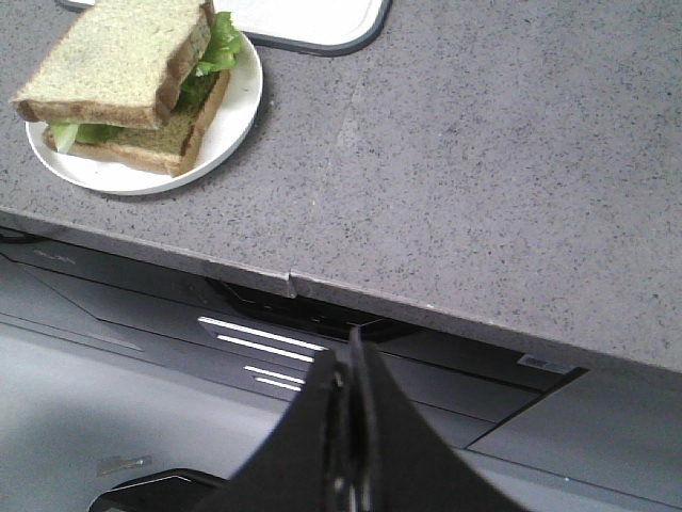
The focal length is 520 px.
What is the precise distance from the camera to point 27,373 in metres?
1.249

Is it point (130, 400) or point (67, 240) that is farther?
point (130, 400)

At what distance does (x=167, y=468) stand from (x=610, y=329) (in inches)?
41.90

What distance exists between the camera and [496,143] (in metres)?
0.393

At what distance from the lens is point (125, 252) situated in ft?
1.303

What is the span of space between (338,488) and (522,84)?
0.405 m

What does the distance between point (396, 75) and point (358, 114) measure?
5.0 cm

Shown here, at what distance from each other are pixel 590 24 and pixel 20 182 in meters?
0.473

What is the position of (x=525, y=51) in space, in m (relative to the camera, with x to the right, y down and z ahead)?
(0.154, -0.157, 0.432)

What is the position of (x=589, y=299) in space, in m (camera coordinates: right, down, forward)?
(0.160, 0.035, 0.335)

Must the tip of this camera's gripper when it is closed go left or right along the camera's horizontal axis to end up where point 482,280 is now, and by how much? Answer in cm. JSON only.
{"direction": "right", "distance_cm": 9.2}

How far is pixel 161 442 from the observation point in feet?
3.826

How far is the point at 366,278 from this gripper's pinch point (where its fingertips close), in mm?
234

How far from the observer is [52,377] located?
4.079ft

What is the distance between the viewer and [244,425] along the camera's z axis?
1.169 m

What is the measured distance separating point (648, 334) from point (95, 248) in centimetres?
38.8

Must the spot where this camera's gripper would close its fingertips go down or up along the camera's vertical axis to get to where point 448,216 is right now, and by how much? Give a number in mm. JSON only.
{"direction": "up", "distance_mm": 51}

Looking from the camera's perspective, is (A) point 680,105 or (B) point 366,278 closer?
(B) point 366,278

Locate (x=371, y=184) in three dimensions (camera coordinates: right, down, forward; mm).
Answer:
(25, -44, 384)

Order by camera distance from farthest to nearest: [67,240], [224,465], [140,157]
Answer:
[224,465] > [67,240] > [140,157]

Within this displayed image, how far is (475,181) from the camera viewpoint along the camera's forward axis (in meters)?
0.379

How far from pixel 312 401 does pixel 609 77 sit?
42.2 centimetres

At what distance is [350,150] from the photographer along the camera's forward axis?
0.398 m

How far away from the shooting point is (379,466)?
7.0cm

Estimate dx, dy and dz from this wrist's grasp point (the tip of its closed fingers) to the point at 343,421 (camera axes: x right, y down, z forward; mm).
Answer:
(-2, -1, -26)

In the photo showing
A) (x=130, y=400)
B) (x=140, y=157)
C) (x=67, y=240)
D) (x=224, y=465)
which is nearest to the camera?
(x=140, y=157)
